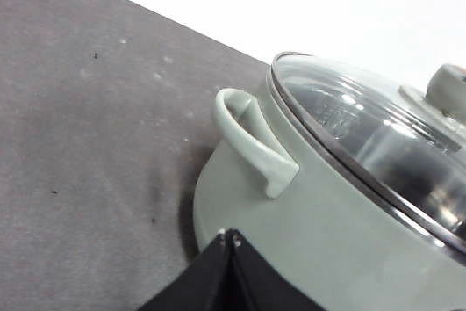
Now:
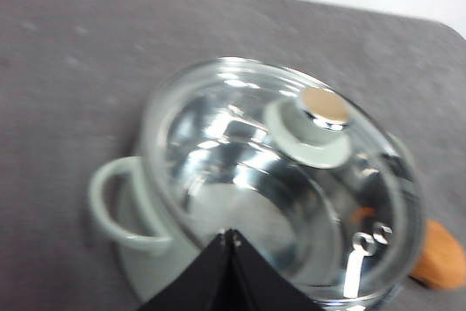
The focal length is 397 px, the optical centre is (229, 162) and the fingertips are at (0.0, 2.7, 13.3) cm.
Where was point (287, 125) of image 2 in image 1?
[432, 96]
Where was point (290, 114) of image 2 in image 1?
[444, 78]
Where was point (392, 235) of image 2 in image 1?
out of view
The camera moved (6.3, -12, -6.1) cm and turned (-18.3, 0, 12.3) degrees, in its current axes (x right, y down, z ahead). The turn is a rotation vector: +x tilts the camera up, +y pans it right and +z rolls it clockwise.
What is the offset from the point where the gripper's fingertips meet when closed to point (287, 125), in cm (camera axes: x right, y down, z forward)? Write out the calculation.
Match in image 1: (432, 96)
Lens distortion: small
With the camera's turn undone = (432, 96) rotated by (18.3, 0, -12.3) degrees = (423, -96)
Parallax in y = -96 - 125 = -221 px
Pixels from centre = -96 - 162 = -258 px
Depth = (focal length · move down - pixels from centre · move ahead) / parallax = (397 · (-12) - (-258) · (-6.1)) / (-221) = (-4764 - 1573.8) / (-221) = -6337.8 / (-221) = 28.7 cm
Right of the camera = (x - centre x) · depth / focal length = (287 - 229) · 28.7 / 397 = 4.2 cm
Down from the camera = (y - centre y) · depth / focal length = (125 - 162) · 28.7 / 397 = -2.7 cm
Offset = (right, down, depth) - fingertips = (4.2, -2.7, 28.7) - (0.0, 2.7, 13.3) = (4.2, -5.4, 15.4) cm
Would the fingertips close on that exact spot? no
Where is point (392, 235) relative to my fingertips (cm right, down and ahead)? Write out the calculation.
Match in image 1: out of view, so can't triangulate
Estimated depth ≈ 32.8 cm
Right of the camera = (x - centre x) · depth / focal length = (392 - 229) · 32.8 / 397 = 13.5 cm
Down from the camera = (y - centre y) · depth / focal length = (235 - 162) · 32.8 / 397 = 6.0 cm
Offset = (right, down, depth) - fingertips = (13.5, 6.0, 32.8) - (0.0, 2.7, 13.3) = (13.5, 3.3, 19.5) cm
Would the fingertips close on that exact spot? no
